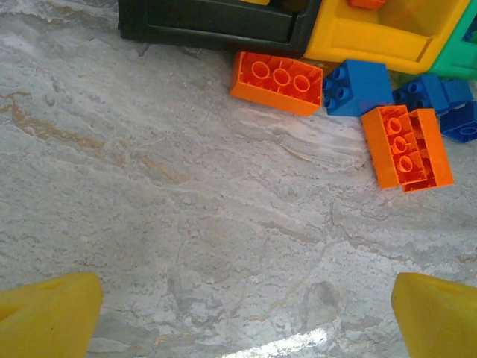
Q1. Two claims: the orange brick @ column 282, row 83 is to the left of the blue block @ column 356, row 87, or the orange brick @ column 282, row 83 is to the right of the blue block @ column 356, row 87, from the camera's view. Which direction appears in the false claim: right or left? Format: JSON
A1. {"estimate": "right"}

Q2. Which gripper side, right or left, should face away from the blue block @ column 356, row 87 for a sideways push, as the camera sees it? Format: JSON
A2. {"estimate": "left"}

